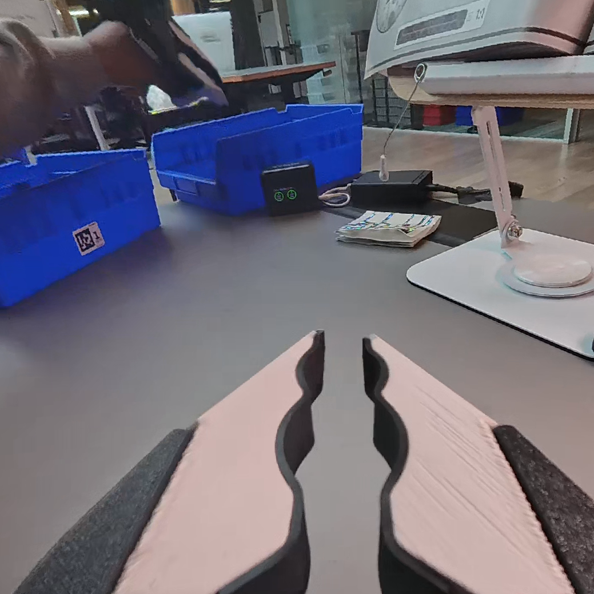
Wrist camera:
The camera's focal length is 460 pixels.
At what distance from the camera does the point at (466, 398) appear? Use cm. Roughly 27.5 cm.
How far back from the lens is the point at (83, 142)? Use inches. It's about 163.4 in away.
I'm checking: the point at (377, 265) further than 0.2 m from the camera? Yes
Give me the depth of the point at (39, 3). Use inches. It's 91.2 in away.
